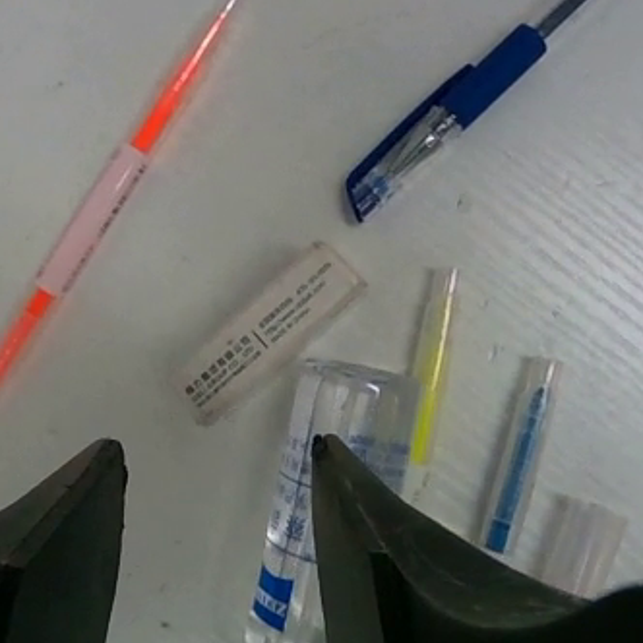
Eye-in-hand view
For a robot that picked up the blue pen at pixel 475,88, which way would it carry it to reach the orange pen at pixel 105,202, left or right in the frame?
Left

To get the blue pen at pixel 475,88 onto the orange pen at pixel 105,202, is the required image direction down or up?
Down

